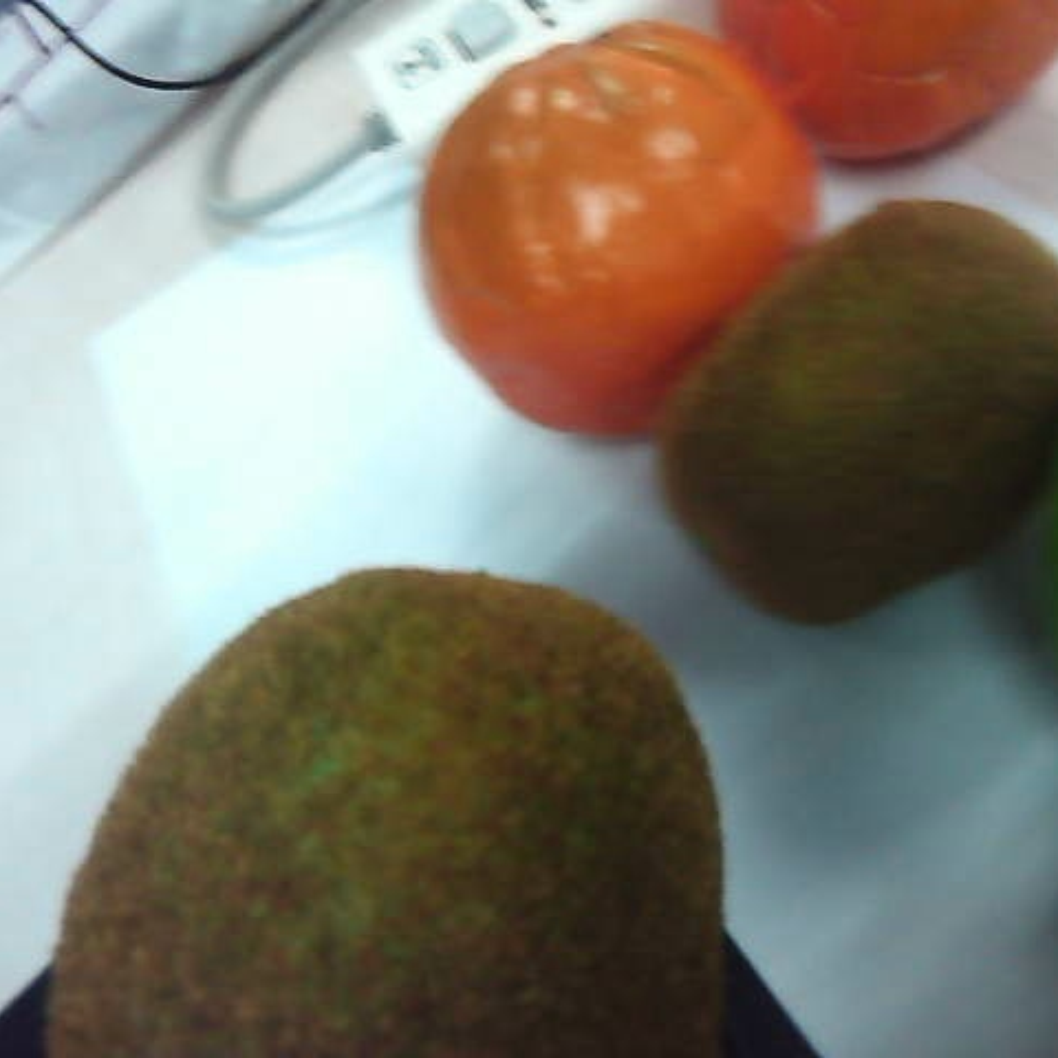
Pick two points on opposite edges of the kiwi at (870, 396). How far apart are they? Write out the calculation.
Actual size ≈ 5.4 cm
Opposite edges: (764, 290), (1006, 532)
Size in the image = √((1006 − 764)² + (532 − 290)²) = 342 px
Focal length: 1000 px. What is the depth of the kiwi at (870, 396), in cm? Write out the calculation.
Distance = focal length × actual size / size in the image = 1000 × 5.4 / 342 = 15.8 cm
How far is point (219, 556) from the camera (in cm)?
25.4
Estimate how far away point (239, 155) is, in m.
0.35
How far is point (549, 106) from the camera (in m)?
0.17
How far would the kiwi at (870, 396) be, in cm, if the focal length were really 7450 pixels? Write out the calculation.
Distance = focal length × actual size / size in the image = 7450 × 5.4 / 342 = 117.6 cm
